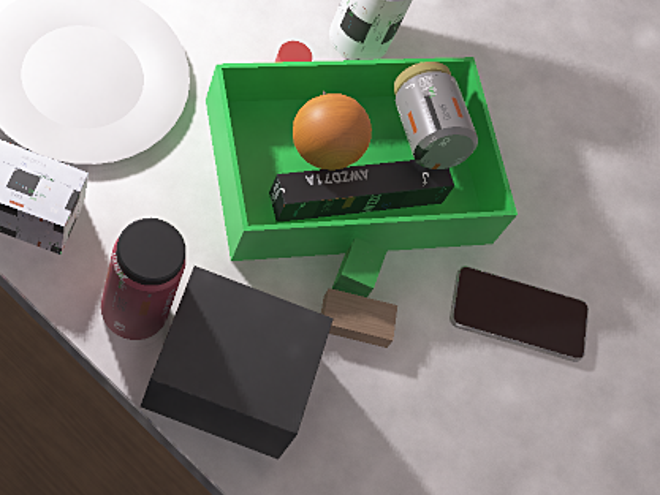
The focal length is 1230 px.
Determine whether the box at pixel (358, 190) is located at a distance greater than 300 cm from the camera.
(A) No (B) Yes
(A) No
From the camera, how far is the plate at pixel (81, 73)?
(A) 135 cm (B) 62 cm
(A) 135 cm
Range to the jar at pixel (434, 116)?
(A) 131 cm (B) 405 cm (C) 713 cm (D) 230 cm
(A) 131 cm
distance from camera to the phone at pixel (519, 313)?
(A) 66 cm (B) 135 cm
(B) 135 cm
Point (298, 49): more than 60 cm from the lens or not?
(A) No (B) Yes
(B) Yes
